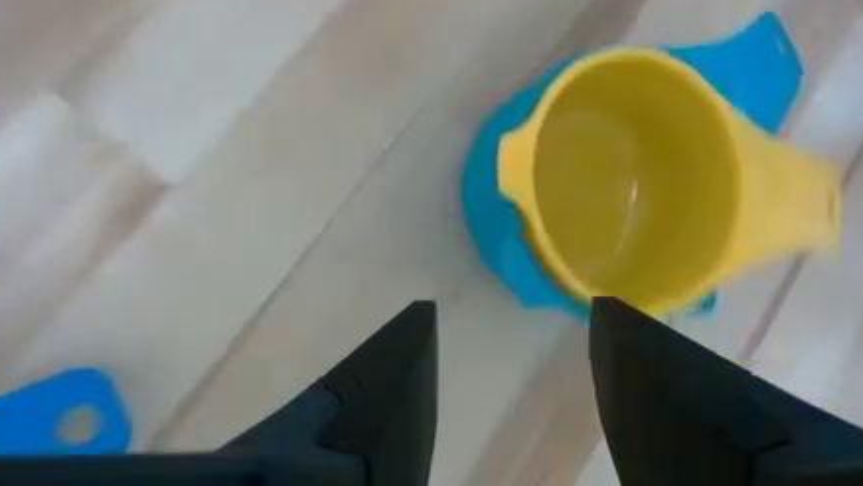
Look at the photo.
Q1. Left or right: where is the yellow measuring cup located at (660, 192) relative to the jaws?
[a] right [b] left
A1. a

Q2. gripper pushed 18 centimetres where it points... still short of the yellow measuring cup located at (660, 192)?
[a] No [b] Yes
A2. a

